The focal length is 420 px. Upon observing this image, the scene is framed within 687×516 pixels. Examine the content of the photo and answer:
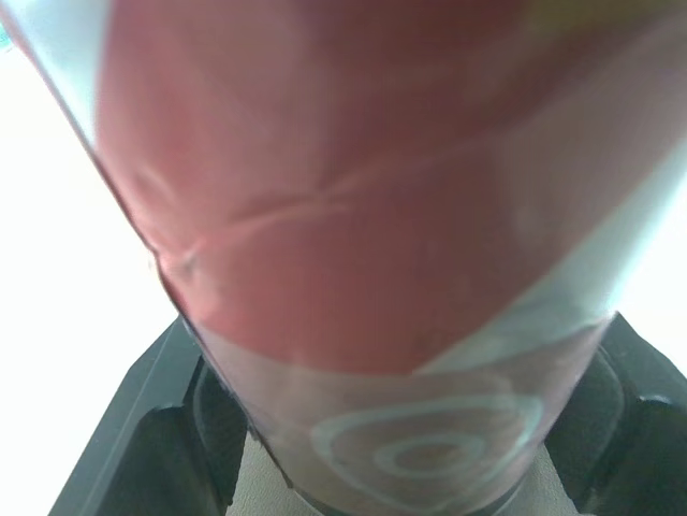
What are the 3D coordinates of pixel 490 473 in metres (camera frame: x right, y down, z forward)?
(0.023, 0.033, 0.065)

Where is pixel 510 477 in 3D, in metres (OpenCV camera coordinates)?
(0.028, 0.037, 0.070)

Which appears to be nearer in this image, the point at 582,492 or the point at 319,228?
the point at 319,228

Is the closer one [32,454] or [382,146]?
[382,146]

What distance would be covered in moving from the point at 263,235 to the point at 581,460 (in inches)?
2.40

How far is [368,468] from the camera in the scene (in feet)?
0.197

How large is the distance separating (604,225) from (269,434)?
0.055 meters

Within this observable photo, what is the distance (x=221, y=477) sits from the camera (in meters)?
0.068

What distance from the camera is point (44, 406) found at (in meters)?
0.109

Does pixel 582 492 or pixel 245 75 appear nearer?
pixel 245 75

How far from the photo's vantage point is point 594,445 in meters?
0.064

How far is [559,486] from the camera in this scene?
0.077m

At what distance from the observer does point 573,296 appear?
0.053 metres

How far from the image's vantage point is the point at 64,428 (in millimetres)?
104

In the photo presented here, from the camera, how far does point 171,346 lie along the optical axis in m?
0.067

